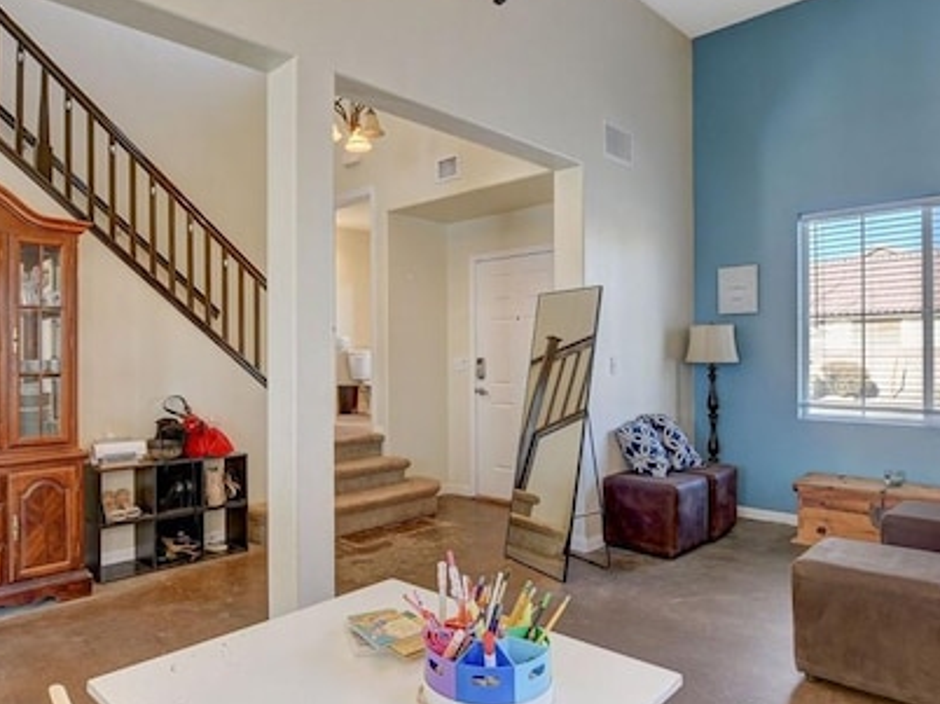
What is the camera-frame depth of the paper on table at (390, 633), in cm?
161.1
